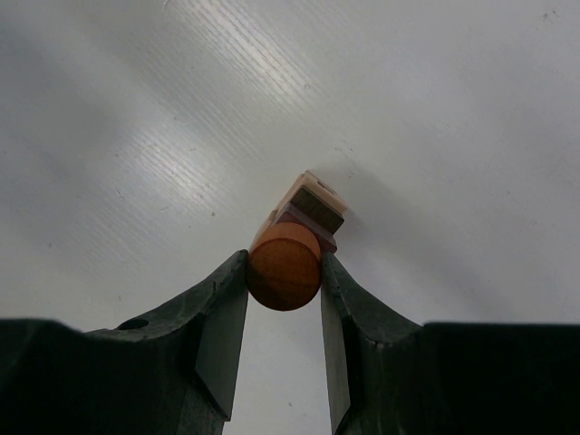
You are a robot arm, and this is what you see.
Q1. Let me know the depth of the spot at pixel (311,422).
1) 3.5 cm
2) 32.3 cm
3) 7.3 cm
4) 15.4 cm
A1. 2

Q2. What distance separates the spot at pixel (14,132) from the camera?
1) 41.1 cm
2) 27.8 cm
A2. 2

Q3. Depth of the spot at pixel (261,166) from the viewer?
1) 27.7 cm
2) 15.4 cm
A3. 1

Q4. How far back from the lens is the spot at pixel (293,162)?
1) 27.5 cm
2) 104.4 cm
3) 203.6 cm
4) 53.6 cm
A4. 1

Q5. I'd like to know the distance between the spot at pixel (261,166) and the spot at pixel (275,168).
A5. 1.1 cm

Q6. What's the depth of the spot at pixel (275,168) in this frame?
1) 14.2 cm
2) 27.6 cm
A6. 2

